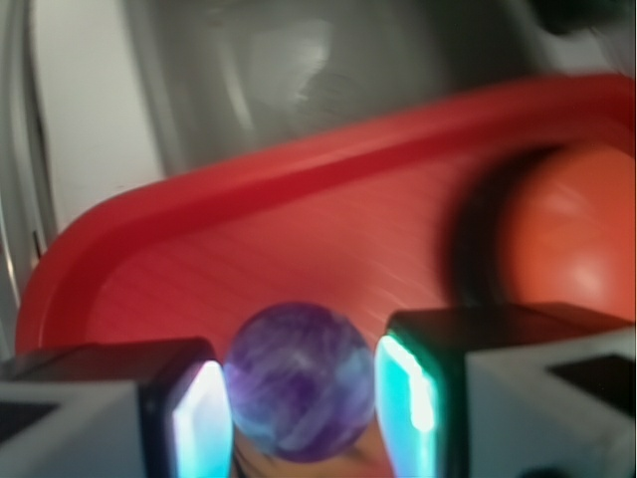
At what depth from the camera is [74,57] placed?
132mm

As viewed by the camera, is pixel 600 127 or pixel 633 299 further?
pixel 600 127

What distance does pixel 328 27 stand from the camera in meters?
0.14

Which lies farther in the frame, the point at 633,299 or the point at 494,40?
the point at 494,40

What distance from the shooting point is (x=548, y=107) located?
0.380ft

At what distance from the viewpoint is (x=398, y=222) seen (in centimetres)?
12.3

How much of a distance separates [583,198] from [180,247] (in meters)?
0.14

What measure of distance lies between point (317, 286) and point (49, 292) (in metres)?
0.09

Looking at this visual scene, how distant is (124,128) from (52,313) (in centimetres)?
7.6

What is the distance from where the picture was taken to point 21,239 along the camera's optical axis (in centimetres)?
12.0

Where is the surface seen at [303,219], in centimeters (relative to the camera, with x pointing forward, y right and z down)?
(12.2, 0.0, -0.9)

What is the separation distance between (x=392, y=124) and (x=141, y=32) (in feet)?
0.38

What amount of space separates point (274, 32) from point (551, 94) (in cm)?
11.4

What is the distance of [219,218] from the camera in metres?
0.12

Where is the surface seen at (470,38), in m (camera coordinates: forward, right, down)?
(0.142, 0.077, -0.094)

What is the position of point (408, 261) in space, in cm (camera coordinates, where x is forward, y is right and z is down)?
(12.2, 4.0, 0.7)

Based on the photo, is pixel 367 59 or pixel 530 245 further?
pixel 367 59

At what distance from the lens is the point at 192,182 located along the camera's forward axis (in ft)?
0.35

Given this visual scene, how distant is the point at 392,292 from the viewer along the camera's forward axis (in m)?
0.12

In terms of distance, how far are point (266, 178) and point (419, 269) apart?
0.07m

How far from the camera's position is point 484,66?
14.1cm
